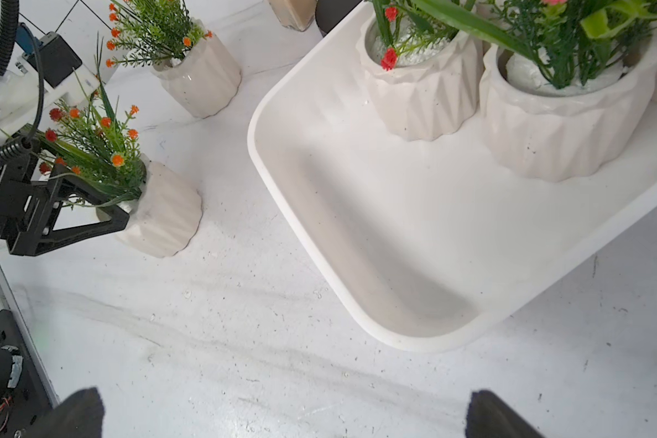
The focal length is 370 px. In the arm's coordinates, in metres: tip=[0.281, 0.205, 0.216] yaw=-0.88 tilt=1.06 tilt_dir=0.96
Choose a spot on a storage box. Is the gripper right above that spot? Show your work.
Storage box: at (369, 234)
Spot straight below the gripper: (414, 427)
Error right in the image ≈ -0.014 m
Error up in the image ≈ 0.134 m
Image right, in the arm's axes = (cos(yaw), sin(yaw)) = (cos(-0.88), sin(-0.88)) = (0.637, -0.771)
Image up, in the arm's axes = (-sin(yaw), cos(yaw)) = (0.771, 0.637)
Move = error right * image right + error up * image up = -0.014 * (0.637, -0.771) + 0.134 * (0.771, 0.637) = (0.094, 0.096) m
New position = tip + move = (0.281, 0.205) + (0.094, 0.096) = (0.375, 0.301) m
Length of the move = sqrt(0.094^2 + 0.096^2) = 0.134 m
Lined up (within 0.02 m)? 0.134 >= 0.02, so no
